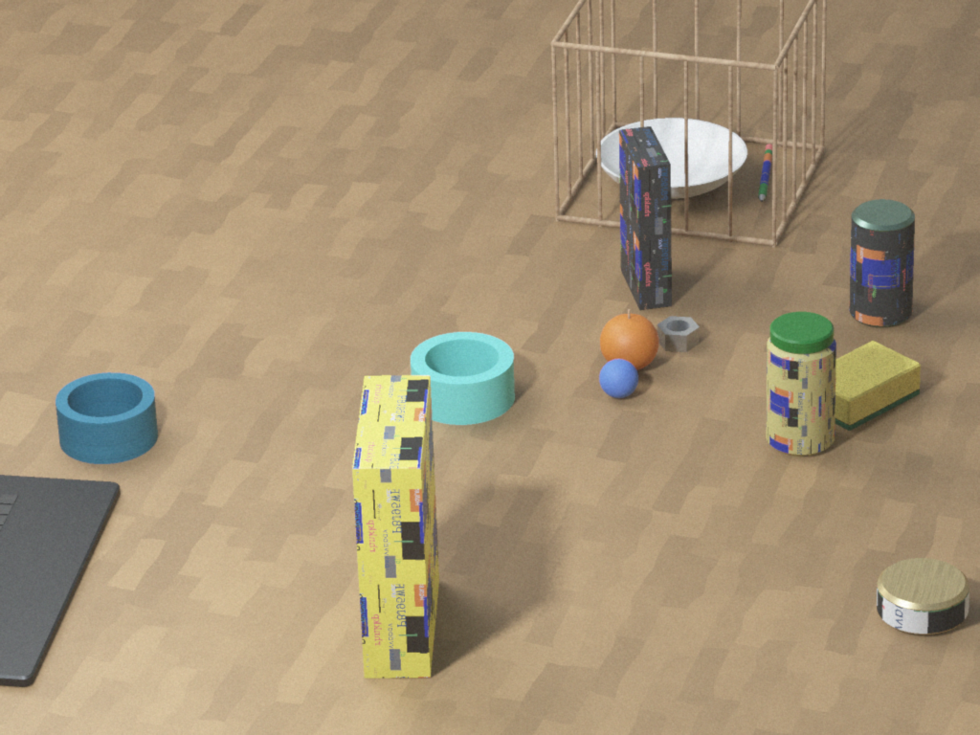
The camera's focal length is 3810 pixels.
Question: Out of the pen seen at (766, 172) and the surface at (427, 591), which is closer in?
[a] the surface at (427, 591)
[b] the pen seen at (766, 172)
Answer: a

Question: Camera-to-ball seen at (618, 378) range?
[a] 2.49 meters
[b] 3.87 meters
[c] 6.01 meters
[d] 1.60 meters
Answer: b

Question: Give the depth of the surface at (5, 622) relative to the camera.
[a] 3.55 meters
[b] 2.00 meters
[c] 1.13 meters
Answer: a

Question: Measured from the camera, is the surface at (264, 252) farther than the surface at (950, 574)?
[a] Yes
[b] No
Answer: a

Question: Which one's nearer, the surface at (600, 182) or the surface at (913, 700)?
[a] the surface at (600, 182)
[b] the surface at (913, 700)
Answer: b

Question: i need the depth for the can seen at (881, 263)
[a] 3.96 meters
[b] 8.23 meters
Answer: a

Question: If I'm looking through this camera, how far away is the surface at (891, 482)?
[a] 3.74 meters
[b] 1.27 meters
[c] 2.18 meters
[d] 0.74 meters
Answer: a

